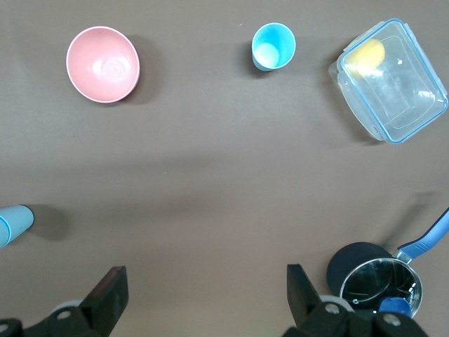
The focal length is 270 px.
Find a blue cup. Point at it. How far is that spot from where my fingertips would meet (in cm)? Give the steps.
Where the fingertips would meet: at (208, 268), depth ≈ 16.4 cm
Blue cup: at (273, 45), depth ≈ 53.0 cm
Ahead = object depth − fingertip depth = 53.0 − 16.4 = 36.6 cm
Right of the fingertips ≈ 10.4 cm
Down from the fingertips ≈ -30.2 cm
Straight-line distance = √(ahead² + right² + down²) = √(36.6² + 10.4² + (-30.2)²) = 48.6 cm
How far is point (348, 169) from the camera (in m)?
0.586
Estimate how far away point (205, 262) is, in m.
0.619
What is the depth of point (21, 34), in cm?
52.6
